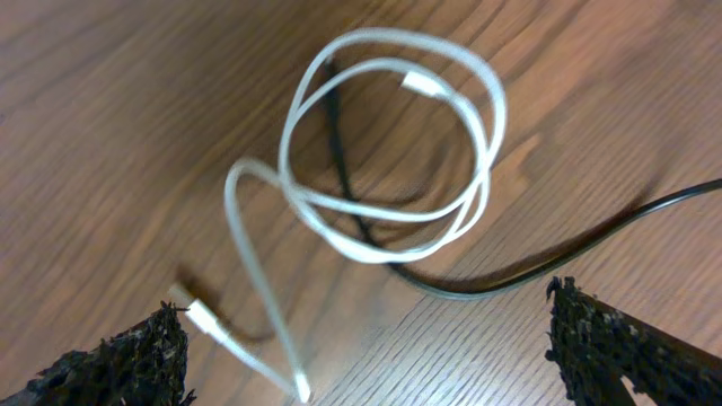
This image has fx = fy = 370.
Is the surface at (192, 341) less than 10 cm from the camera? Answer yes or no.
no

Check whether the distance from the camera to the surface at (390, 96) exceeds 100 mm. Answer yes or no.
yes

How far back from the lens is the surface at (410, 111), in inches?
7 in

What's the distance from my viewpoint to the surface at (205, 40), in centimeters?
18 cm

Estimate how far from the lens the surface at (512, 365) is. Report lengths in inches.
7 in

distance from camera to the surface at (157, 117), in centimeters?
18 cm

